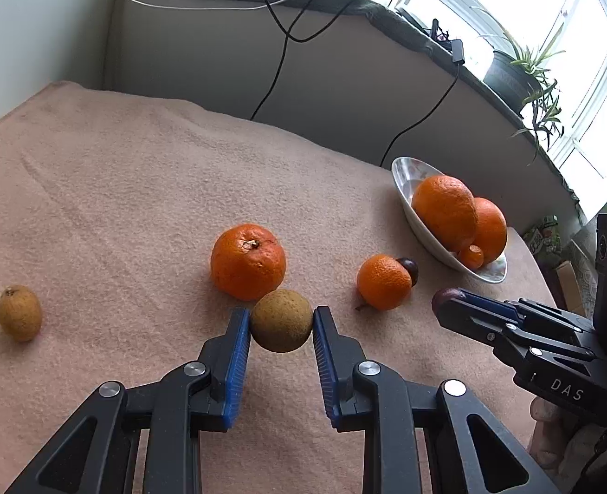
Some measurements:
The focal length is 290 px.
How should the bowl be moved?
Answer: Keep it level and lift it gently so the oranges don't roll out.
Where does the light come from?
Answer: Bright daylight comes through the window at the upper right.
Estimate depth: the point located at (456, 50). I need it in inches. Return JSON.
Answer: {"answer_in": 13.9}
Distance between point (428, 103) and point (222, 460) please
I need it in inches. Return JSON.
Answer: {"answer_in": 21.0}
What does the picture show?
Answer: A black gripper holds a round brown fruit above a pinkish-brown cloth, with oranges, other small fruits, a bowl of fruit and a second gripper nearby.
